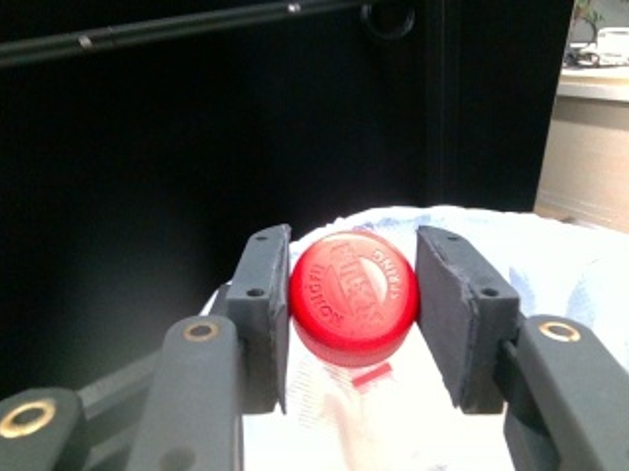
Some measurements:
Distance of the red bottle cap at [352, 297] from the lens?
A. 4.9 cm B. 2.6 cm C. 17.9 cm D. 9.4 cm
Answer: D
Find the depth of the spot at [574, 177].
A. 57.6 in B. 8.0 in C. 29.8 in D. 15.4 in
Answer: A
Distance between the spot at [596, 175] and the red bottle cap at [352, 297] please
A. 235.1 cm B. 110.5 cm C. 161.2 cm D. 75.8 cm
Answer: C
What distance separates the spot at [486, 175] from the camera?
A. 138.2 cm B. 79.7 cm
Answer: A
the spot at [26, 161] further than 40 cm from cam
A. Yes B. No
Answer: A
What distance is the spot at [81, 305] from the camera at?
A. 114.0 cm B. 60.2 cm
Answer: A
